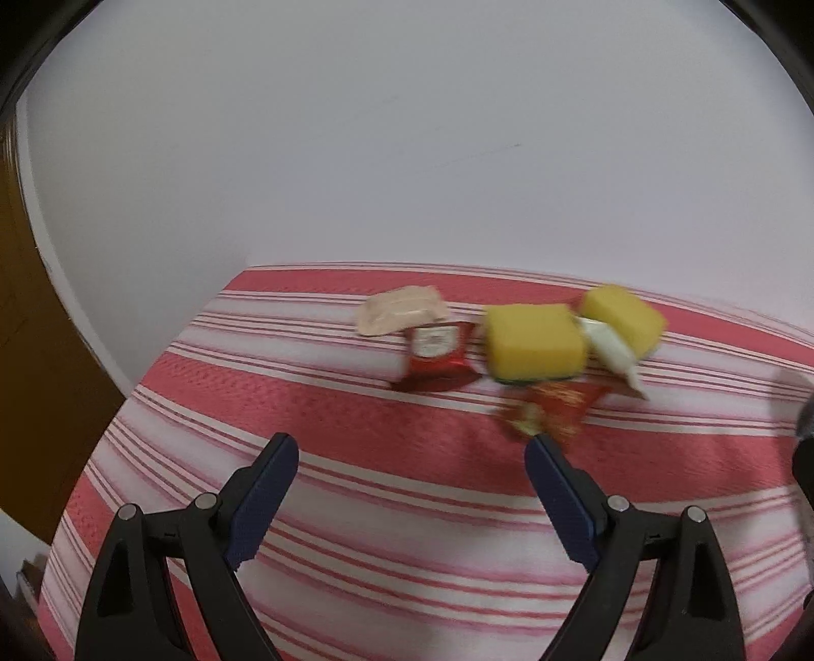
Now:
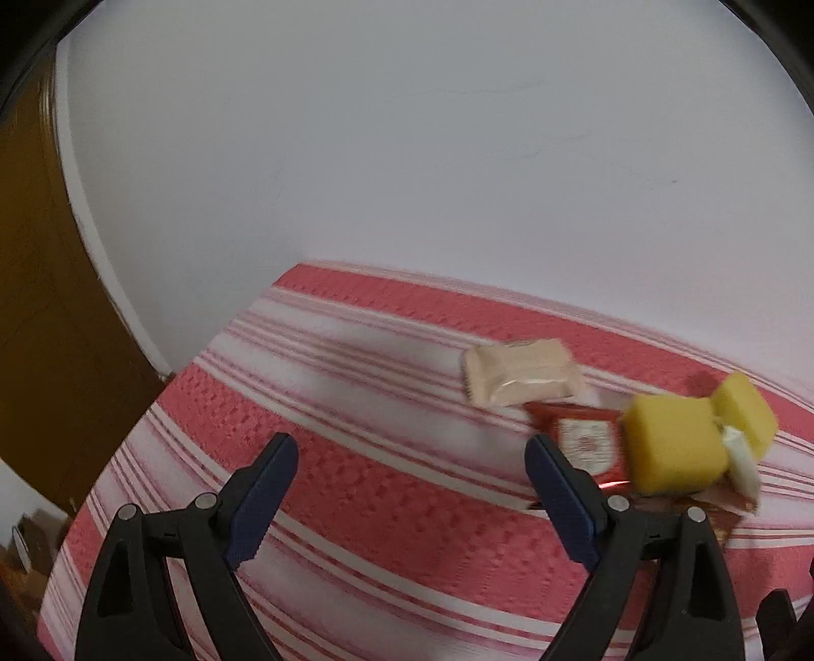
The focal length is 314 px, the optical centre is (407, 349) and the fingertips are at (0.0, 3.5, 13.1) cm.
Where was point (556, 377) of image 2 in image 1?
[422, 308]
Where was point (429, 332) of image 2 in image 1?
[337, 298]
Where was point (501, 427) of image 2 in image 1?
[384, 348]
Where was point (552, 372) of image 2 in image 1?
[419, 305]
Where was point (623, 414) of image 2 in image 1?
[482, 325]
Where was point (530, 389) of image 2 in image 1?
[403, 318]
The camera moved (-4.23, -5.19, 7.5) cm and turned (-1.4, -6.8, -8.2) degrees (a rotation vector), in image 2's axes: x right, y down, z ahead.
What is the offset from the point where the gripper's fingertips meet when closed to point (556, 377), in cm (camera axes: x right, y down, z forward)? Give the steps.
Match in image 1: (422, 308)
Lens distortion: too large to triangulate
Estimated depth ≈ 17.1 cm
Right of the camera ≈ 8.8 cm
Down from the camera ≈ 1.7 cm
From the fingertips = (right, down, depth) - fingertips = (8.8, 1.7, 17.1) - (0.0, 3.5, 13.1) = (8.8, -1.8, 4.0) cm
Would closing now pinch that exact spot? no
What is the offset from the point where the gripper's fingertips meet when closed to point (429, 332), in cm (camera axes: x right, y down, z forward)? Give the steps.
Match in image 1: (337, 298)
Lens distortion: small
Without the rotation = (337, 298) rotated by (1.4, 6.8, 8.2) degrees = (383, 284)
Shift in y = 284 - 332 = -48 px
Pixels from centre = 284 - 349 = -65 px
Depth = (focal length × move down - pixels from centre × move ahead) / shift = (314 × (-5.19) - (-65) × 7.5) / (-48) = (-1629.66 - (-487.5)) / (-48) = -1142.16 / (-48) = 23.8 cm
Right of the camera = (x - centre x) × depth / focal length = (429 - 407) × 23.8 / 314 = 1.7 cm
Down from the camera = (y - centre y) × depth / focal length = (332 - 349) × 23.8 / 314 = -1.3 cm
From the fingertips = (right, down, depth) - fingertips = (1.7, -1.3, 23.8) - (0.0, 3.5, 13.1) = (1.7, -4.8, 10.7) cm
Would closing now pinch that exact spot? no
